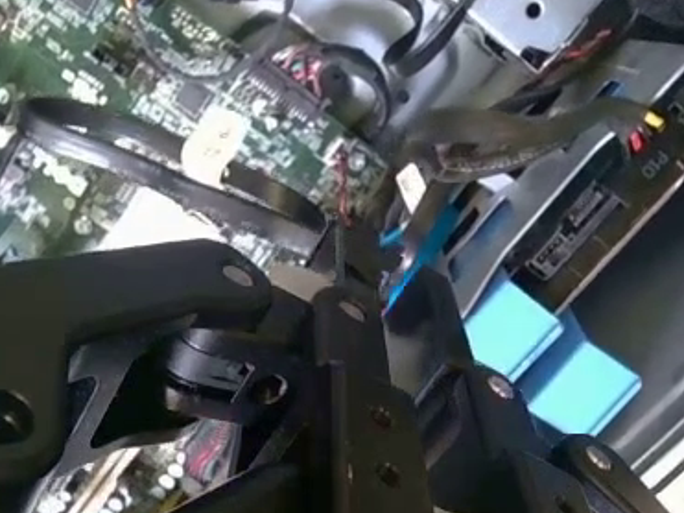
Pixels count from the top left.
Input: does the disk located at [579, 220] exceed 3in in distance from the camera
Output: Yes
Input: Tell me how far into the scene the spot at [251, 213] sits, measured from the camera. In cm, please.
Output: It's roughly 17.1cm from the lens.
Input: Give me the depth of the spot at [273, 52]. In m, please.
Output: It's 0.307m away.
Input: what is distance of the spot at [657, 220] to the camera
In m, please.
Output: Its depth is about 0.283m.
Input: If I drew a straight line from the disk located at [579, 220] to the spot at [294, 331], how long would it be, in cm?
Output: 10.8cm
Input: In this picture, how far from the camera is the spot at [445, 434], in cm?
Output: It's 11.3cm away.
